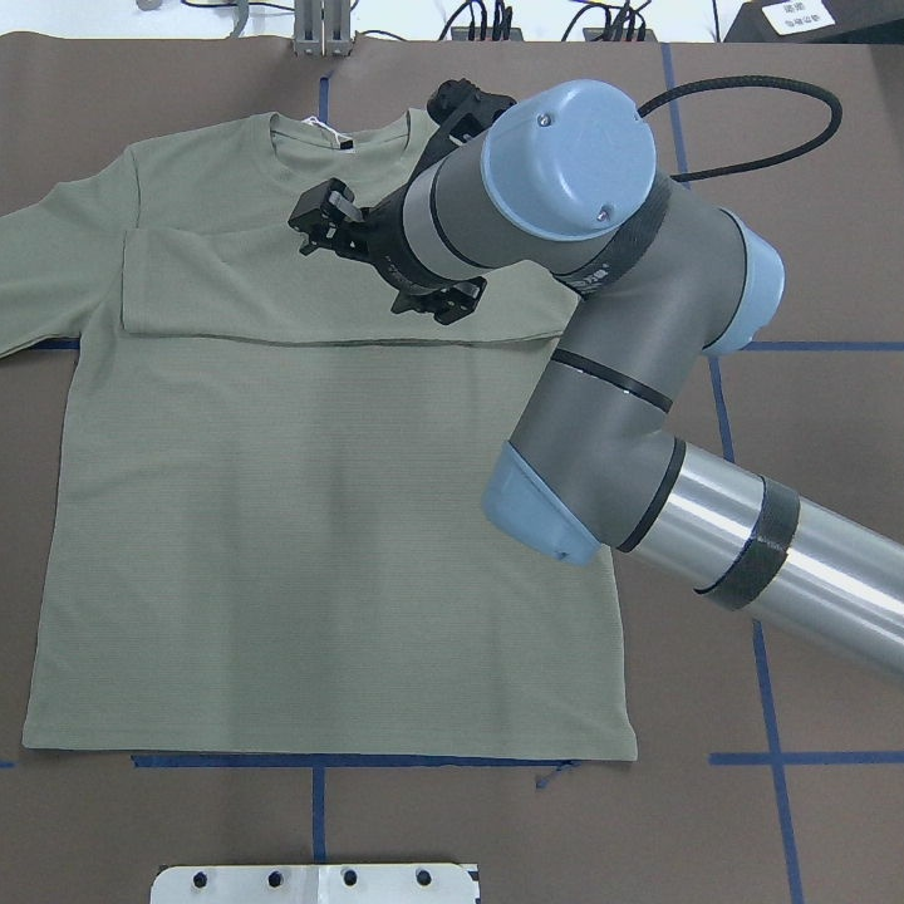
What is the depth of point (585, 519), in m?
0.500
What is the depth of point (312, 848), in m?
0.732
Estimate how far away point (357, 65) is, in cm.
102.5
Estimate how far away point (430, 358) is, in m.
0.893
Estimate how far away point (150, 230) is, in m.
0.934
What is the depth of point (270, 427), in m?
0.852
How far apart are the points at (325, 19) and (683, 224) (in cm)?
65.8
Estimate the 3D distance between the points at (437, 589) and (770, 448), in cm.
36.0
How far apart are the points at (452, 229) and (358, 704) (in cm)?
44.0
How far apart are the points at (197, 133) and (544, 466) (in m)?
0.667
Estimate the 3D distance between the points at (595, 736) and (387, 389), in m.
0.370
